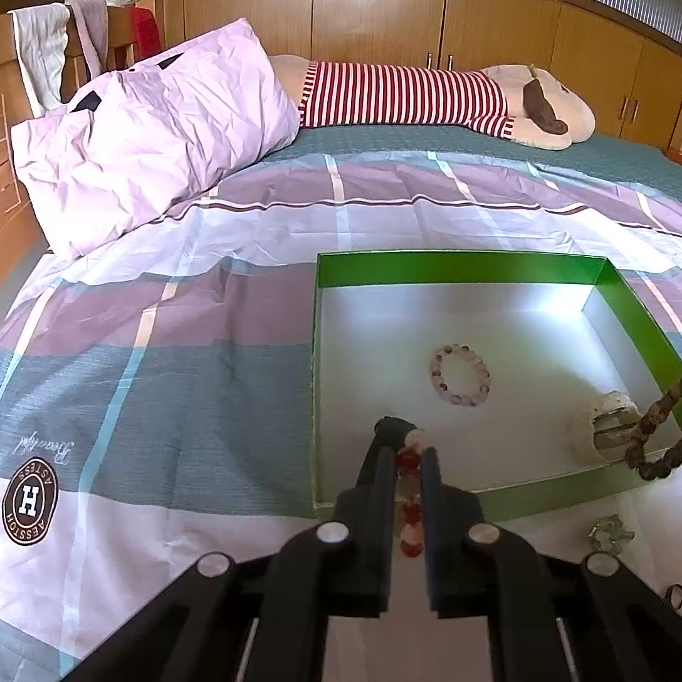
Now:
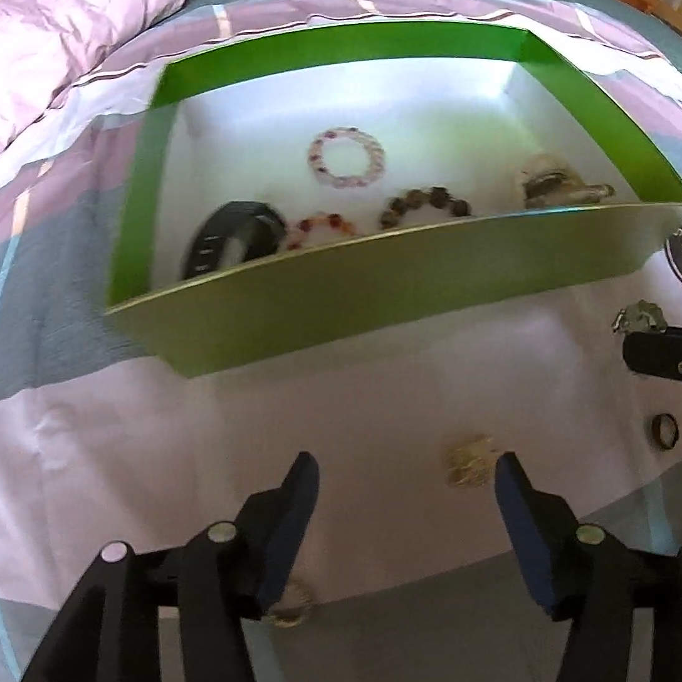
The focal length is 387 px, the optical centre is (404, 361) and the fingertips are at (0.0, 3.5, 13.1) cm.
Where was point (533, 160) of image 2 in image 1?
[603, 399]
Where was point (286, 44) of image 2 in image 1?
[416, 262]
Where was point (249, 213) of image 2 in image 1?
[402, 431]
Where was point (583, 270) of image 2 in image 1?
[628, 485]
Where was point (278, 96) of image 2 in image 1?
[403, 300]
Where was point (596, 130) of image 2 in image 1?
[651, 361]
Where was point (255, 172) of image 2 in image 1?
[386, 374]
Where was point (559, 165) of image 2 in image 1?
[622, 403]
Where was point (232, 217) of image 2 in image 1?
[393, 434]
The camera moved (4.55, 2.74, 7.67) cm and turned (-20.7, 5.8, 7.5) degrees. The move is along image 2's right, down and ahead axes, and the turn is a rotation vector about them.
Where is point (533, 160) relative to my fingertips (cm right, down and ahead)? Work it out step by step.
Match in image 1: (603, 399)
Lens distortion: too large to triangulate
Estimated depth ≈ 18.7 cm
Right of the camera ≈ 7.2 cm
Down from the camera ≈ -11.3 cm
Offset = (right, down, depth) − fingertips = (7.2, -11.3, 18.7) − (0.0, 3.5, 13.1) = (7.2, -14.8, 5.6) cm
Would closing now pinch that exact spot? no
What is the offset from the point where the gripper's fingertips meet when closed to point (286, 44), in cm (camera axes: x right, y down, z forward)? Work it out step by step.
Match in image 1: (416, 262)
Lens distortion: too large to triangulate
Estimated depth ≈ 18.7 cm
Right of the camera ≈ -8.0 cm
Down from the camera ≈ -21.5 cm
Offset = (right, down, depth) − fingertips = (-8.0, -21.5, 18.7) − (0.0, 3.5, 13.1) = (-8.0, -25.0, 5.6) cm
Would closing now pinch that exact spot? no
